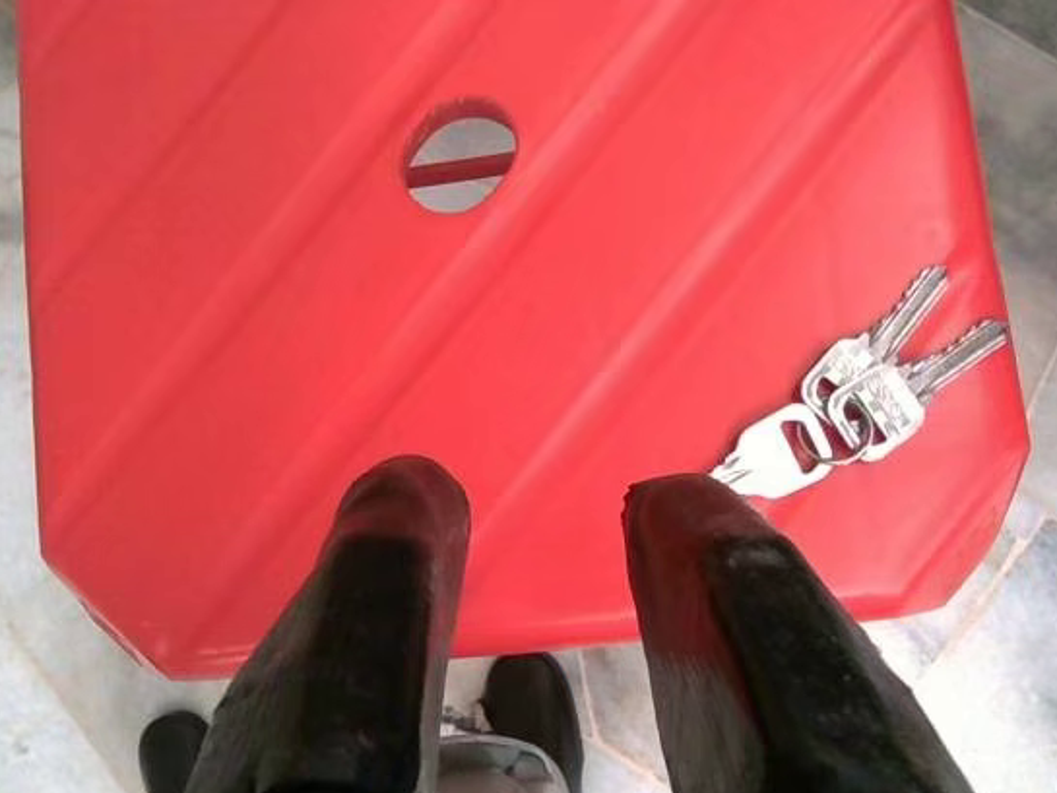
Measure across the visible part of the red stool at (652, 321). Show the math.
Actual span ≈ 25.7 cm
Edge pixels: (30, 342), (1005, 310)
Span in pixels = √((1005 - 30)² + (342 - 310)²) = 976 px
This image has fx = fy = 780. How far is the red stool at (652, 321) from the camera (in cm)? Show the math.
Depth = focal length × actual span / span in pixels = 780 × 25.7 / 976 = 20.5 cm
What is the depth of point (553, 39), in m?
0.206
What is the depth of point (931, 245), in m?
0.186
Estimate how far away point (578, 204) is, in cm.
20.0
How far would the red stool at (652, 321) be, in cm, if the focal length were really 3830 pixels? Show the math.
Depth = focal length × actual span / span in pixels = 3830 × 25.7 / 976 = 100.9 cm
